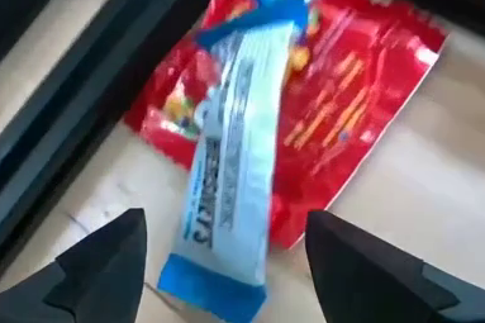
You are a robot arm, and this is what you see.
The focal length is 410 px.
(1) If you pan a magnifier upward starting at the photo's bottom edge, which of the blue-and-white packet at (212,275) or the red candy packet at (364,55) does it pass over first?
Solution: The blue-and-white packet
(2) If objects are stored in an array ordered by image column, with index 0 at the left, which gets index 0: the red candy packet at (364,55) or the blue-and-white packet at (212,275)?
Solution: The blue-and-white packet
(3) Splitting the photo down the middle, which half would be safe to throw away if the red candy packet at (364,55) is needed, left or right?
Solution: Left
